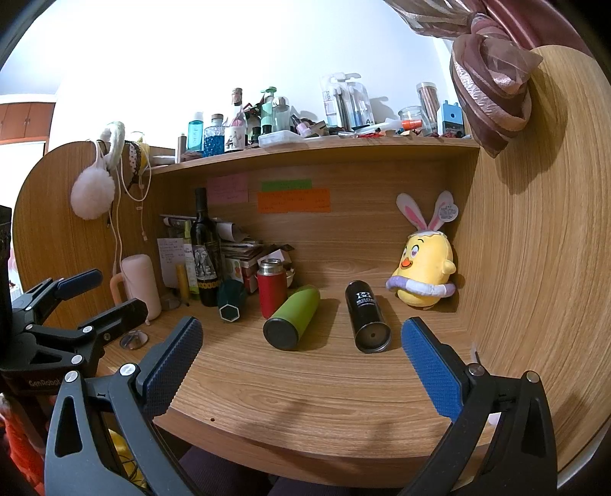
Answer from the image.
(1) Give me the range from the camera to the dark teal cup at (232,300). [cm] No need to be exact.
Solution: About 49 cm.
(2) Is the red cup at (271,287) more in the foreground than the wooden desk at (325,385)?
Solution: Nope.
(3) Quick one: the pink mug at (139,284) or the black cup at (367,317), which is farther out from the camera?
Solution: The pink mug.
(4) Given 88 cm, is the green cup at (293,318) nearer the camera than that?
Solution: Yep.
